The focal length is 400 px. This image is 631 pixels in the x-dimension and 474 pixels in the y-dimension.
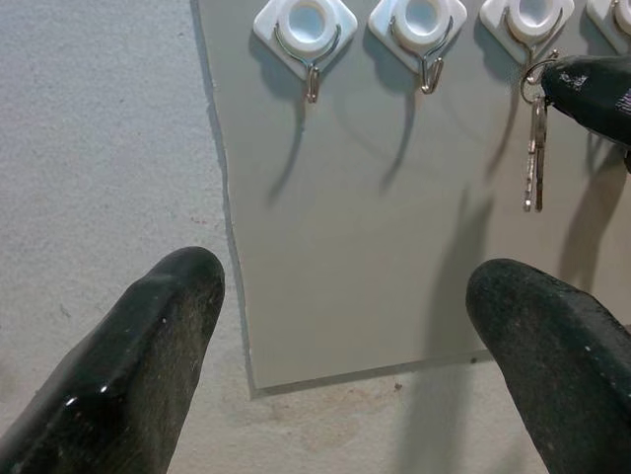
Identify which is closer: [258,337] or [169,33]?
[169,33]

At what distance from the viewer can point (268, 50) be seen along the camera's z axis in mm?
206

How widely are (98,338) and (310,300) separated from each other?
17.8cm

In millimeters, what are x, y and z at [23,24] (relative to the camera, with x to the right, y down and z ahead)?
(-142, -102, 192)

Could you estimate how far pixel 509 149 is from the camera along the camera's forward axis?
23.3 cm

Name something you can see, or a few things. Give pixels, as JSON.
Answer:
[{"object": "keys", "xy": [532, 159]}]

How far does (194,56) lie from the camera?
20.3 cm

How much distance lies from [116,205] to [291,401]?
154mm

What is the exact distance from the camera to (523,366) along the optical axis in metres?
0.079

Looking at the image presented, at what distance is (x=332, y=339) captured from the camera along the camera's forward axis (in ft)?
0.798

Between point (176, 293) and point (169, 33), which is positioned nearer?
point (176, 293)

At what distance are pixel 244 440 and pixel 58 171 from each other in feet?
0.624

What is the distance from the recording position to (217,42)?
0.203 meters

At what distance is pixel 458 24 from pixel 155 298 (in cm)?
21.5

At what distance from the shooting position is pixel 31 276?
0.216 metres

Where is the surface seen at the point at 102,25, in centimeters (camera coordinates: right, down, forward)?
(-10.6, -10.4, 19.6)

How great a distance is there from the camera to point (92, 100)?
202mm

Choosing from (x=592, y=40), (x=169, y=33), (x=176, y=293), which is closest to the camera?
(x=176, y=293)
